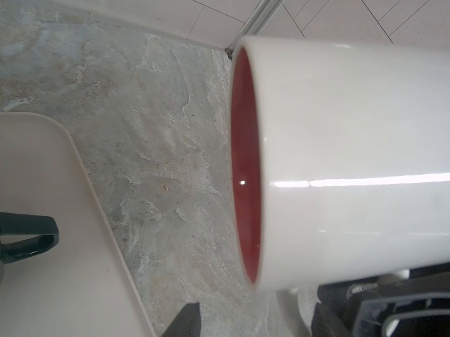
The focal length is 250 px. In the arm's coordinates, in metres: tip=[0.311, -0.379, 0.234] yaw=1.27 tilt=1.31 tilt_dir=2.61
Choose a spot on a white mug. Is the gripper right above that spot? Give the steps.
White mug: pixel (376, 158)
Spot straight below the gripper: (258, 309)
Gap right in the picture ≈ -0.012 m (measured parallel to the ground, though from here the point appears right of the landing spot)
Gap up in the picture ≈ 0.019 m
Picture right, in the arm's axes = (cos(yaw), sin(yaw)) = (cos(1.27), sin(1.27)) = (0.296, 0.955)
Picture up, in the arm's axes = (-sin(yaw), cos(yaw)) = (-0.955, 0.296)
Move = gap right × picture right + gap up × picture up = -0.012 × (0.296, 0.955) + 0.019 × (-0.955, 0.296) = (-0.022, -0.006) m
Goal = tip + move = (0.311, -0.379) + (-0.022, -0.006) = (0.289, -0.385) m
Distance to move = √((-0.022)² + (-0.006)²) = 0.023 m
Lined up (within 0.02 m)? 0.023 ≥ 0.02, so no
